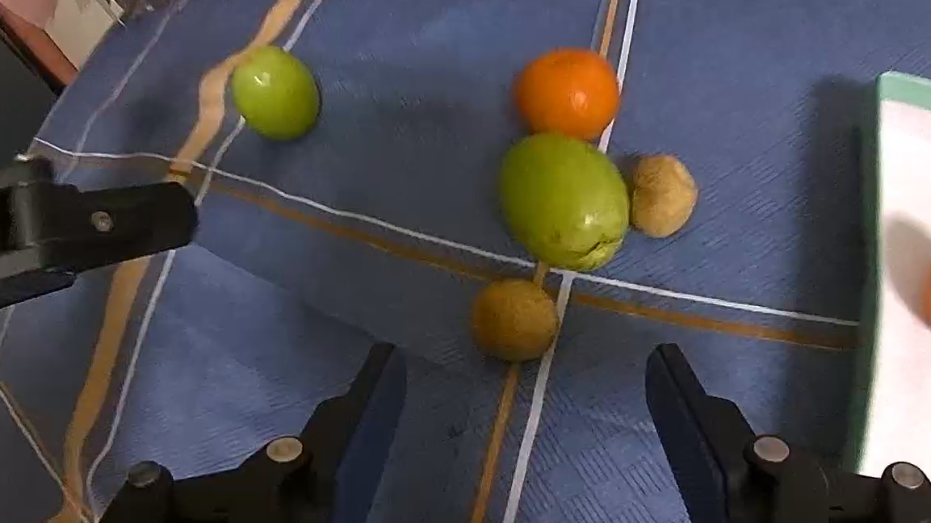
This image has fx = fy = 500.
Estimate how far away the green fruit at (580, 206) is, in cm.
15.3
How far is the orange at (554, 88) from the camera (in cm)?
18.3
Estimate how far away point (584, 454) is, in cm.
13.5
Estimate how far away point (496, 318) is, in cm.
14.1
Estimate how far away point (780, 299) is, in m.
0.143
